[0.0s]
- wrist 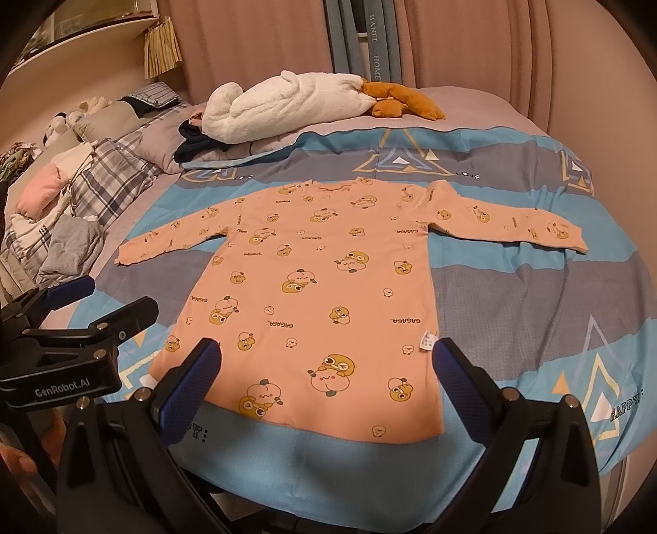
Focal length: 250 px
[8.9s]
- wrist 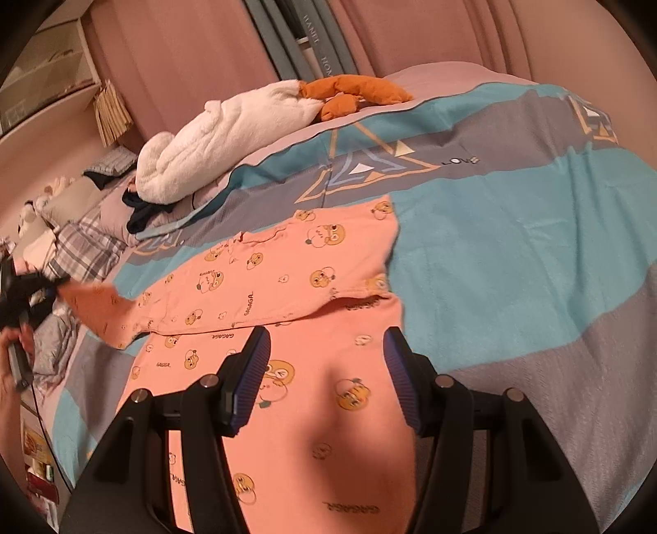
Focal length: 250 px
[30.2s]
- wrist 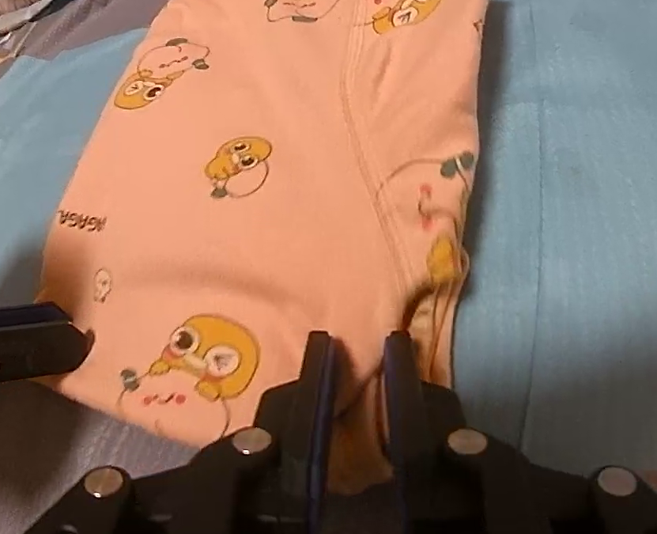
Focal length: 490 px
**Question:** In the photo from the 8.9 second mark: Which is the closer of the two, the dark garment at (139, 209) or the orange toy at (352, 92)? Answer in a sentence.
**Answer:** It's the orange toy.

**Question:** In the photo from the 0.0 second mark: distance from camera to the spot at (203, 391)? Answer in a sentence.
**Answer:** The camera is 3.5 inches from the spot at (203, 391).

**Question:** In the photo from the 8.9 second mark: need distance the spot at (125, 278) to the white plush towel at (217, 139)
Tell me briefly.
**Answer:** roughly 17.4 inches

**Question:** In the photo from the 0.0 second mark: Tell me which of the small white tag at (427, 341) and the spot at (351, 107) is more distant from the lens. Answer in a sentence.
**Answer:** The farther one is the spot at (351, 107).

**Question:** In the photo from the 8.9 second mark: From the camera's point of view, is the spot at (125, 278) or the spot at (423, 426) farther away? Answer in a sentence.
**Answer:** The spot at (125, 278) is deeper.

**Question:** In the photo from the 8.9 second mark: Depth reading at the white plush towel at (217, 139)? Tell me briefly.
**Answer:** About 19.3 inches from the camera.

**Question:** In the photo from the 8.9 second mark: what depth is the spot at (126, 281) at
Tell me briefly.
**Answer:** About 19.9 inches.

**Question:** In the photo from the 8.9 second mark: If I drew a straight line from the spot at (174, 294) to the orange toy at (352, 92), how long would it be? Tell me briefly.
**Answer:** About 24.5 inches.

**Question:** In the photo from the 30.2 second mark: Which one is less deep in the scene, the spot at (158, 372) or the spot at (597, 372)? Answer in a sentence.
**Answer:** The spot at (597, 372) is in front.

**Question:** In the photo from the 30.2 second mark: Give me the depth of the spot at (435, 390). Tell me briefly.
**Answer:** Approximately 3.8 inches.

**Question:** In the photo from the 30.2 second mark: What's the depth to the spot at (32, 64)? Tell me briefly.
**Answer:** Close to 14.4 inches.

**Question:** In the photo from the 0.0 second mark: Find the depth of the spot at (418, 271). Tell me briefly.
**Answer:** About 12.8 inches.

